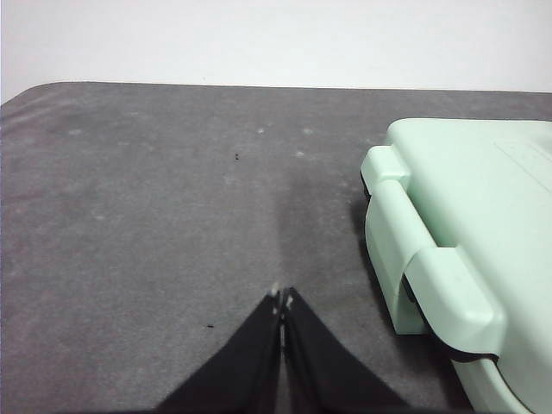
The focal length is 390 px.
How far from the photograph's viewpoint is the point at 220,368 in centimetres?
7.8

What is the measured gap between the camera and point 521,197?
229 mm

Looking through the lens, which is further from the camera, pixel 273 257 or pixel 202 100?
pixel 202 100

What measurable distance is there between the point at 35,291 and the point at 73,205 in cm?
10.8

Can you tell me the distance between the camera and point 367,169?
29.9cm

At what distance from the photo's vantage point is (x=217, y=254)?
0.32 meters

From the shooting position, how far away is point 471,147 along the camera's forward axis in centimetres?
28.5

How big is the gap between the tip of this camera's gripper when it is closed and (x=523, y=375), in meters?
0.11

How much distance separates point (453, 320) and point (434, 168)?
117mm

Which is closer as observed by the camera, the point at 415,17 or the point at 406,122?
the point at 406,122

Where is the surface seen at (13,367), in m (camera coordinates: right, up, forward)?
(-0.156, -0.093, 0.227)

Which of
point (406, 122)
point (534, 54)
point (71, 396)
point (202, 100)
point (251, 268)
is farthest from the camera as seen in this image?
point (534, 54)

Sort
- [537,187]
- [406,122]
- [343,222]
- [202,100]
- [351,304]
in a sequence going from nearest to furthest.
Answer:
1. [537,187]
2. [351,304]
3. [406,122]
4. [343,222]
5. [202,100]

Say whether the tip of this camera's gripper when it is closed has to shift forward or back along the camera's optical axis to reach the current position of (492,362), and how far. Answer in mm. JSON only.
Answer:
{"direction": "forward", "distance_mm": 48}

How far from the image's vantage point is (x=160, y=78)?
0.66 meters

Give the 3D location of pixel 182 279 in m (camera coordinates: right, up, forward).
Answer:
(-0.074, -0.054, 0.290)

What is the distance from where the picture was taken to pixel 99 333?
249mm

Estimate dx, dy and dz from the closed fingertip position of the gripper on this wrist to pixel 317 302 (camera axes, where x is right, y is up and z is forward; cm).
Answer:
(2.4, -3.8, 15.4)

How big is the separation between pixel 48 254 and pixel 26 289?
38mm

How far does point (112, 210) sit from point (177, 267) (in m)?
0.10

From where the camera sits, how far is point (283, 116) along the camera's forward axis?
0.57 meters

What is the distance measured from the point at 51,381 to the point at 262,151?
321mm

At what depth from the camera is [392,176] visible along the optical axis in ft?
0.90

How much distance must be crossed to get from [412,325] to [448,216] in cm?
7.2

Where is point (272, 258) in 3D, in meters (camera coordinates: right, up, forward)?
(-0.008, -0.041, 0.314)

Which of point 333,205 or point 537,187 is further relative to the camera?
point 333,205

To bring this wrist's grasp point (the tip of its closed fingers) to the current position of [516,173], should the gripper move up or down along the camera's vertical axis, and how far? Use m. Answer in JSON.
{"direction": "up", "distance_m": 0.051}
